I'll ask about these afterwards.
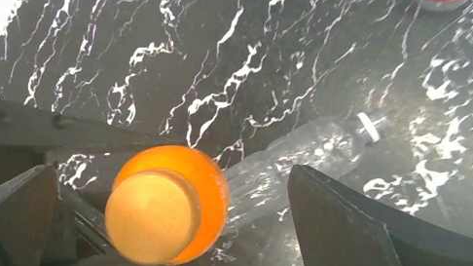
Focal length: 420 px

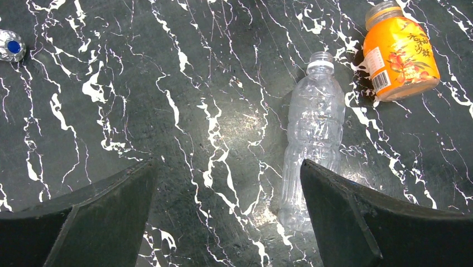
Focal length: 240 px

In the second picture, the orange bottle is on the right.
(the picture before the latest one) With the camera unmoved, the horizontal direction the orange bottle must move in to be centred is right.
